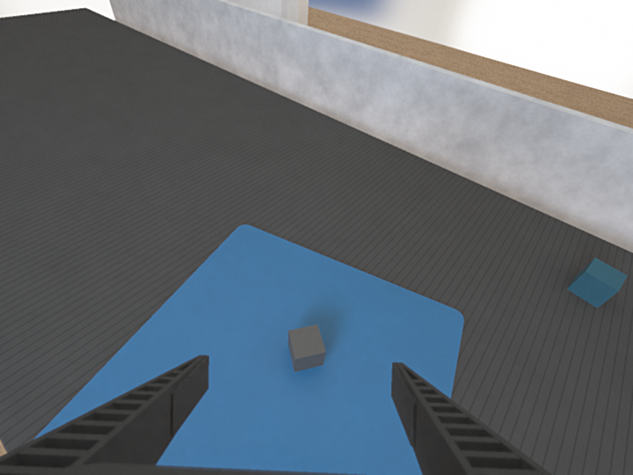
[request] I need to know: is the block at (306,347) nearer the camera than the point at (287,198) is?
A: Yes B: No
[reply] A
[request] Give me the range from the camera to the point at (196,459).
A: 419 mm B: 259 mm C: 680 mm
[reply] B
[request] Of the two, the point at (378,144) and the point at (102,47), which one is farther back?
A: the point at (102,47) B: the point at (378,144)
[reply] A
